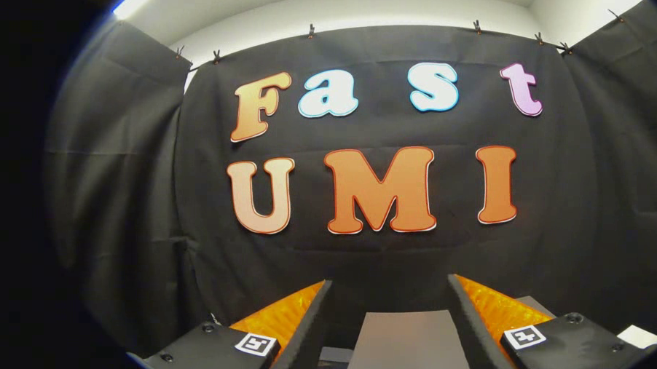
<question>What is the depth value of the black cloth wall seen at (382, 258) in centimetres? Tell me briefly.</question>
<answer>The black cloth wall seen at (382, 258) sits about 76.1 cm away.</answer>
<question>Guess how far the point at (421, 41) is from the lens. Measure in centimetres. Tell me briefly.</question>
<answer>76.8 cm or so.</answer>
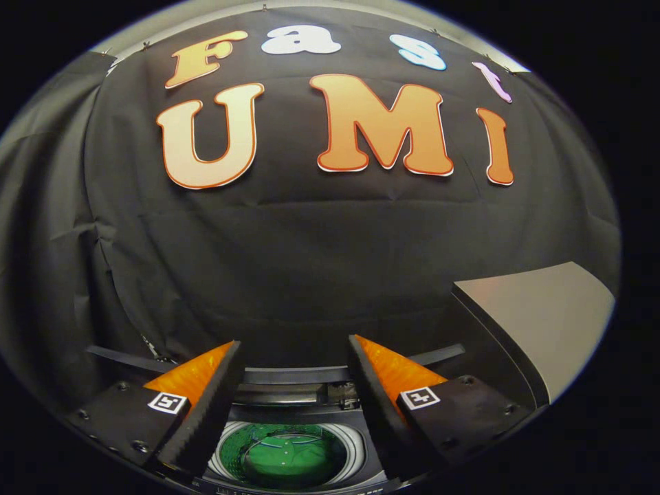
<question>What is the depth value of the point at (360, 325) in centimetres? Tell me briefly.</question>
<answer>The point at (360, 325) sits about 65.4 cm away.</answer>
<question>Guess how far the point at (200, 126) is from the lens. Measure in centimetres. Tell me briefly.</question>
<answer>41.8 cm or so.</answer>
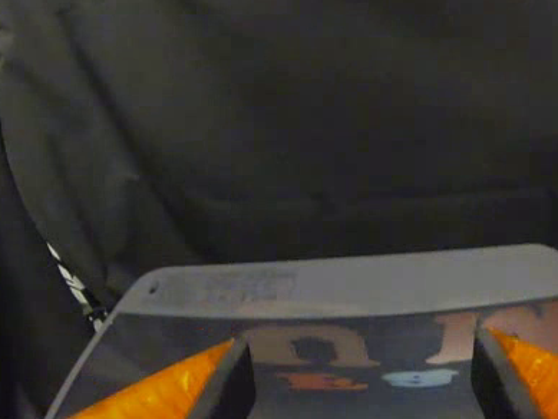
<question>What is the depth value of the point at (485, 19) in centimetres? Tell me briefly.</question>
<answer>The point at (485, 19) sits about 48.6 cm away.</answer>
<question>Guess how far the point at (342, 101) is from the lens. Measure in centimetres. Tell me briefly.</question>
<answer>60.1 cm or so.</answer>
